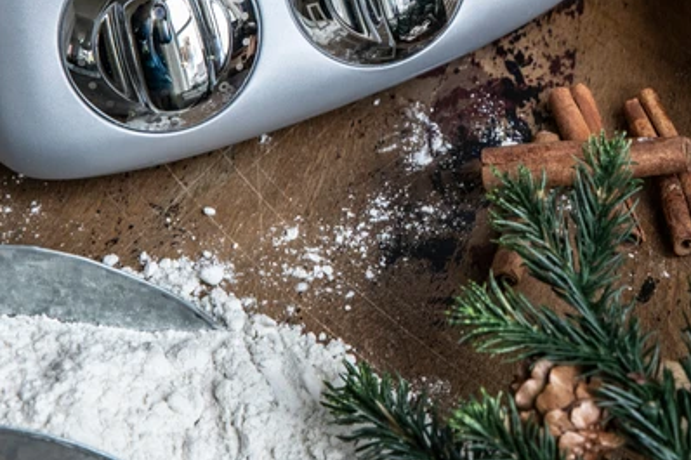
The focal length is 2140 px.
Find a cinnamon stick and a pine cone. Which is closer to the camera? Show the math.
Cinnamon stick: pixel (573, 150), depth ≈ 72.4 cm
Pine cone: pixel (566, 412), depth ≈ 62.1 cm
Comparison: 62.1 < 72.4
Closer to the camera: pine cone
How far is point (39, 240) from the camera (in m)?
0.718
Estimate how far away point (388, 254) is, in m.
0.712
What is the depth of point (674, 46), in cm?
77.1
